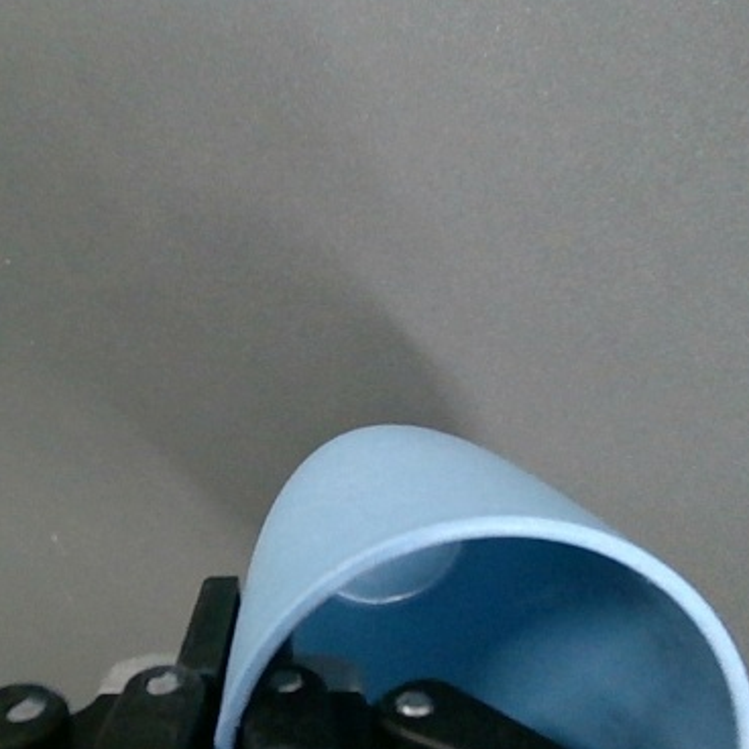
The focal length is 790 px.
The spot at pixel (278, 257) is 0.0 cm above the table.
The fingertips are 6.8 cm off the table.
